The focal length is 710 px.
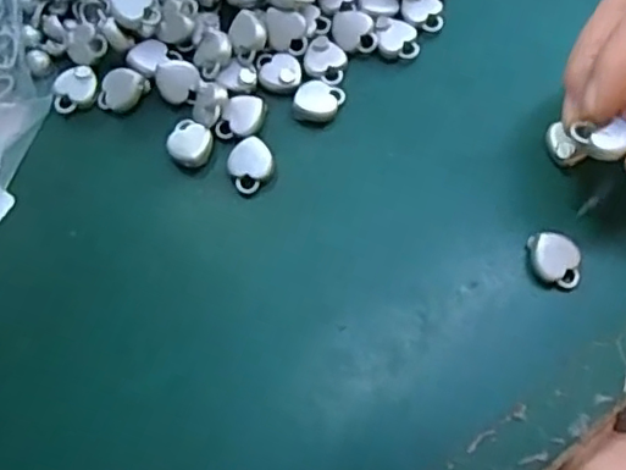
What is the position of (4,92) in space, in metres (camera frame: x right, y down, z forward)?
(-0.120, -0.056, 0.279)

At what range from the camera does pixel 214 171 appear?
267mm

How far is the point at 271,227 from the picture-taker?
259mm

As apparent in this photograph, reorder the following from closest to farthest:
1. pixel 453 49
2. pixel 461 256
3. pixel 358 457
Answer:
pixel 358 457
pixel 461 256
pixel 453 49

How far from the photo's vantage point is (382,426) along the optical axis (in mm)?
233

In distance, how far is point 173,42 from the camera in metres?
0.280

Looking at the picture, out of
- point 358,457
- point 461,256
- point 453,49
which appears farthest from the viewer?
point 453,49

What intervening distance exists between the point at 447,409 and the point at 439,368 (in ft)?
0.045

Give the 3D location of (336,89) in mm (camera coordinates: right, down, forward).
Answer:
(9, -57, 274)

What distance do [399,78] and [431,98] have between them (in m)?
0.015

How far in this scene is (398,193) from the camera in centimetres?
26.2

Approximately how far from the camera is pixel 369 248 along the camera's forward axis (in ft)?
0.841

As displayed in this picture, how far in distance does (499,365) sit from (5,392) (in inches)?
6.45

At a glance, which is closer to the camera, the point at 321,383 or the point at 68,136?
the point at 321,383

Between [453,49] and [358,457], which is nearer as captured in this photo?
[358,457]

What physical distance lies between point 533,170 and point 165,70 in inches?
5.70

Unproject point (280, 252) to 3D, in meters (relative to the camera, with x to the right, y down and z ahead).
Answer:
(-0.012, 0.006, 0.256)

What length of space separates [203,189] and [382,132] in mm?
71

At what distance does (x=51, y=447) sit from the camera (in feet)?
0.769

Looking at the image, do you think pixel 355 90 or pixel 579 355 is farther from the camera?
pixel 355 90

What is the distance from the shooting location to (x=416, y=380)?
0.783 feet

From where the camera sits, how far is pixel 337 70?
27.7 cm

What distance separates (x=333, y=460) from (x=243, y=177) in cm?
10.3
